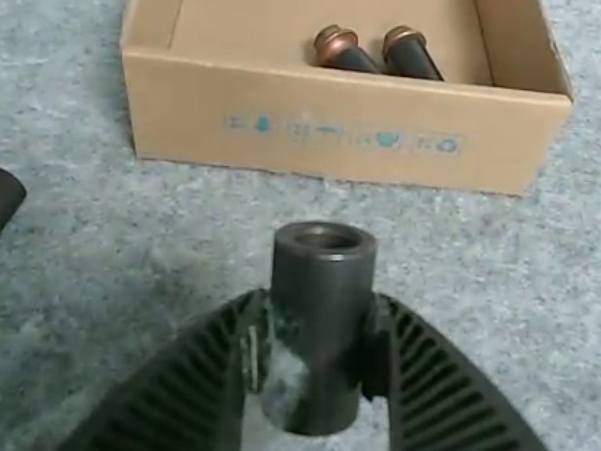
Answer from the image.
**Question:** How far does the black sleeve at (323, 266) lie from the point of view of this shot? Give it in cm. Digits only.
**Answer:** 11.8

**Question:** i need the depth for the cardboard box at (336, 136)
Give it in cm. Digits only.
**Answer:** 22.9

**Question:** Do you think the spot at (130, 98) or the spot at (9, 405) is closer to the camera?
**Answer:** spot at (9, 405)

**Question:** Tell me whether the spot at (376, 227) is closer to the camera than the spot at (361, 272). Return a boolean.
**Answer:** false

